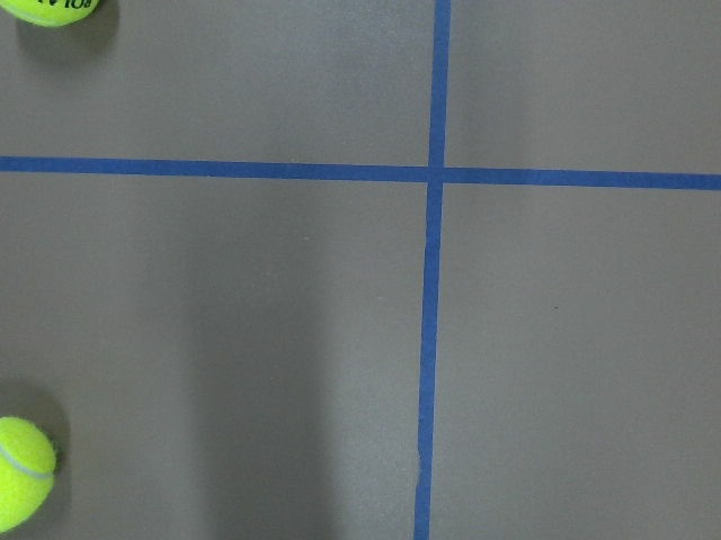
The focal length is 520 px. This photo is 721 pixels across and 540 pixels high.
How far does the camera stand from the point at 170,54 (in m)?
0.339

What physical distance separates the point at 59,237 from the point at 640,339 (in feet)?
1.276

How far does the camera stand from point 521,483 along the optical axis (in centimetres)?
34.5

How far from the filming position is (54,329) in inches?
13.69

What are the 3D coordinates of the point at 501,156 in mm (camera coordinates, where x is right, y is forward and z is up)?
(91, 336, 72)

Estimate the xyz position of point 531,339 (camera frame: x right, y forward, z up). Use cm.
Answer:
(11.2, 34.1, -4.7)

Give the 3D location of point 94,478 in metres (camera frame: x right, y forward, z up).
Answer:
(-0.181, 0.352, -0.143)

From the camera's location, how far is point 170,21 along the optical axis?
1.107 ft

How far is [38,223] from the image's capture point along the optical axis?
0.345 meters

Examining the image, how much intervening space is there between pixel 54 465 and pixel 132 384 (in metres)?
0.066

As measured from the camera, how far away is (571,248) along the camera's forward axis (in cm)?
33.7

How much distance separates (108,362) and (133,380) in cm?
2.1

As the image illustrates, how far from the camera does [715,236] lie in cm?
33.5

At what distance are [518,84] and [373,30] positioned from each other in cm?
10.0

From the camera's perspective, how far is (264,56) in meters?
0.337

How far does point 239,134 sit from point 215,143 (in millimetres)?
17

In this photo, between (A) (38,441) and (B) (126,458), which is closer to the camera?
(A) (38,441)

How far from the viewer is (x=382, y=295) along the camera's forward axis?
0.342 metres

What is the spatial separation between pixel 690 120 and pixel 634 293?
0.116m
